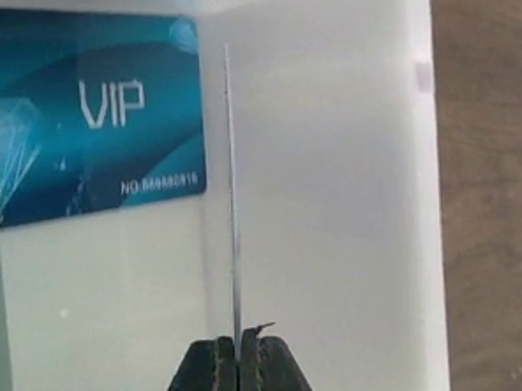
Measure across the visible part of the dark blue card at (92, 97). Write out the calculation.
Physical span ~ 5.3 cm
Opposite edges: (87, 14), (101, 211)
Apparent span = sqrt((101 - 87)**2 + (211 - 14)**2) = 197 px
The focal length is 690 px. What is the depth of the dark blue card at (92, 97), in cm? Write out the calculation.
Distance = focal length * physical span / apparent span = 690 * 5.3 / 197 = 18.6 cm
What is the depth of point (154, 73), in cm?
19.7
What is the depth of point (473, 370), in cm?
32.9
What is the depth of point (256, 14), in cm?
19.2
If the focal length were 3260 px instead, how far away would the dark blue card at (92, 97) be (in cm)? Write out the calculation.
Distance = focal length * physical span / apparent span = 3260 * 5.3 / 197 = 87.7 cm
